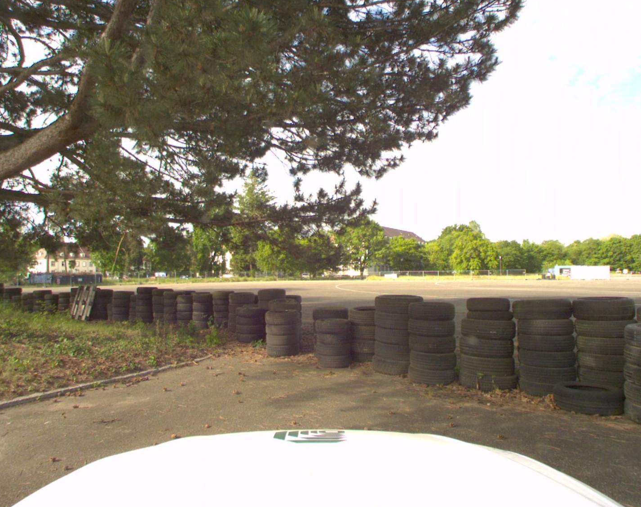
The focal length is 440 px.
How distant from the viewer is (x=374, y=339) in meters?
7.13

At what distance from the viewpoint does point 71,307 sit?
14.3 m

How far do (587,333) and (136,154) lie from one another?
542cm

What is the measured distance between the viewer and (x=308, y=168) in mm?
12506

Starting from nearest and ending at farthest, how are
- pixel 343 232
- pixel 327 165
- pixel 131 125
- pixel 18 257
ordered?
pixel 131 125
pixel 327 165
pixel 343 232
pixel 18 257

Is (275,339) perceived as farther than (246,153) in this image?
Yes

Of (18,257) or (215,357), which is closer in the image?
(215,357)

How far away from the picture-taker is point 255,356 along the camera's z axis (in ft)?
26.3

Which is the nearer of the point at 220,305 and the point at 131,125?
the point at 131,125

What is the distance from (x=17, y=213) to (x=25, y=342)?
26.5 feet

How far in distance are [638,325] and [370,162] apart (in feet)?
17.5

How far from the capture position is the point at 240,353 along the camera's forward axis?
8296 millimetres

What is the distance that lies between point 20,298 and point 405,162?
15672 mm

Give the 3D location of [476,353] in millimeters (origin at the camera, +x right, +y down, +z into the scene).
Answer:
(2020, 1288, 5743)

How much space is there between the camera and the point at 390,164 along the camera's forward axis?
9.30 m

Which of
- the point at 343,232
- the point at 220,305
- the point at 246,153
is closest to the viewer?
the point at 246,153

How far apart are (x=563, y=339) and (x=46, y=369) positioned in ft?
22.3

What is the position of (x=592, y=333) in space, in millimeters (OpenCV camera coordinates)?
(3113, 914, 5122)

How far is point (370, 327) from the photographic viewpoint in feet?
23.5

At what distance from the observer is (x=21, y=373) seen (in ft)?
18.6

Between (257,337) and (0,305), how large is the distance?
1223 centimetres

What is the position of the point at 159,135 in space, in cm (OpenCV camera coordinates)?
(-131, -94, 350)

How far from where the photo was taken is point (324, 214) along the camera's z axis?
10098mm
